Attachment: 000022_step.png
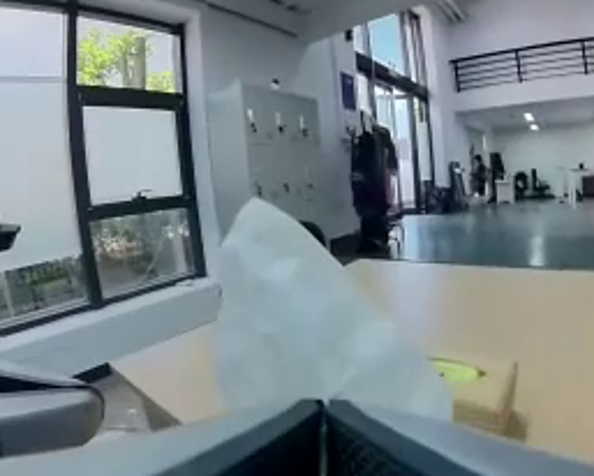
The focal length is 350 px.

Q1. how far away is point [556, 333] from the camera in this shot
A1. About 0.55 m.

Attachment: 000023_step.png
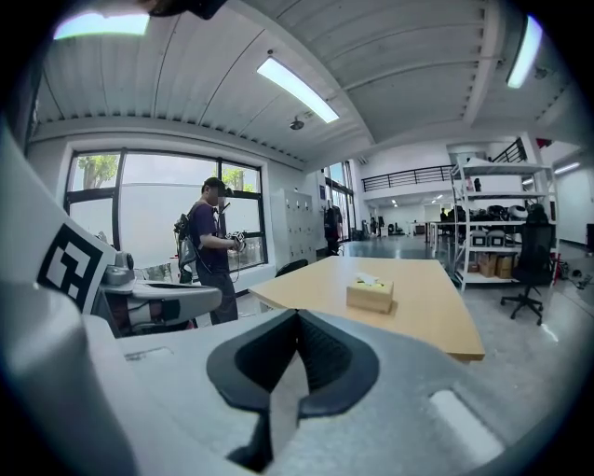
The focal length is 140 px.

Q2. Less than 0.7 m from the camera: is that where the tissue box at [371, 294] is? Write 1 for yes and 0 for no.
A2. 1

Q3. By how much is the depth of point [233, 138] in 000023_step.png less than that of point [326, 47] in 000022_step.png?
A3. 1.59 m.

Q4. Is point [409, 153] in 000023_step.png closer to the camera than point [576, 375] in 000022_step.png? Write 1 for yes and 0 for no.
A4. 0

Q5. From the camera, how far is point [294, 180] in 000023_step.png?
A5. About 3.21 m.

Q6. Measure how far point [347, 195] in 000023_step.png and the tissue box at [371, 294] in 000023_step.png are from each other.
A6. About 4.85 m.

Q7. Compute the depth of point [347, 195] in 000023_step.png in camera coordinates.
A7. About 4.70 m.

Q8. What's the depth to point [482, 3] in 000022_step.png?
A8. About 3.73 m.

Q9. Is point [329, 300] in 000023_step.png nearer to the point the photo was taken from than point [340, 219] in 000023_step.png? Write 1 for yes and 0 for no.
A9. 1

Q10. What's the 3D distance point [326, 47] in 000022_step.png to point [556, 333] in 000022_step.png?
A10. About 3.78 m.

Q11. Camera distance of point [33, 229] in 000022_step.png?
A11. About 1.93 m.

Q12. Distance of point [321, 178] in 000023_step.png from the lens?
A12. About 4.07 m.

